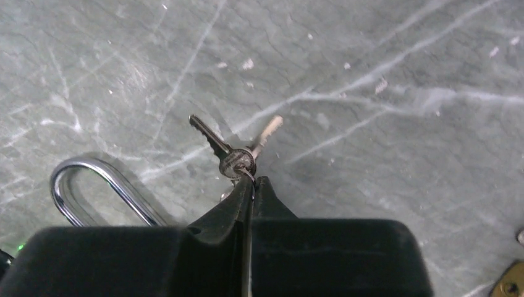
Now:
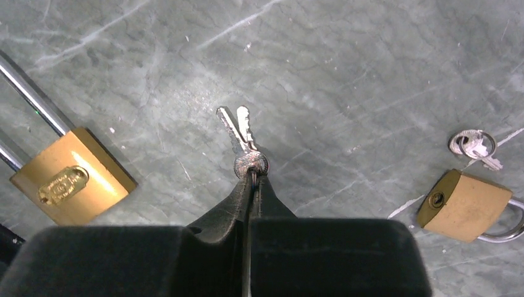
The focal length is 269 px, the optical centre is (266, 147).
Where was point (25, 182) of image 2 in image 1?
hidden
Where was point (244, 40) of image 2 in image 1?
[329, 156]
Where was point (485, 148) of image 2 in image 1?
out of view
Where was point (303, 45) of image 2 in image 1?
[382, 159]
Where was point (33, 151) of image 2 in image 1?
hidden
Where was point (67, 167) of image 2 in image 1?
hidden
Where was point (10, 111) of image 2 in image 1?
[111, 214]
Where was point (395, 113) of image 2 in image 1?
[464, 212]
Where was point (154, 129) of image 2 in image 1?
hidden
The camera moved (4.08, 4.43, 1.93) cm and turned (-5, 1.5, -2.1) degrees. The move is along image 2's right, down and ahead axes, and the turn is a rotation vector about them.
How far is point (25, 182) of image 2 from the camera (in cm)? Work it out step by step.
In image 1: hidden, so can't triangulate
Depth: about 15.0 cm
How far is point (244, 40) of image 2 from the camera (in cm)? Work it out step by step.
In image 1: (329, 156)
Lens distortion: small
Without the rotation = (329, 156) rotated by (5, -1.5, 2.1) degrees = (322, 135)
Parallax in y = 135 - 40 = 95 px
Pixels from centre = 135 - 147 = -12 px
Depth = (focal length * move down - pixels from centre * move ahead) / parallax = (269 * 4.43 - (-12) * 1.93) / 95 = (1191.67 - (-23.16)) / 95 = 1214.83 / 95 = 12.8 cm
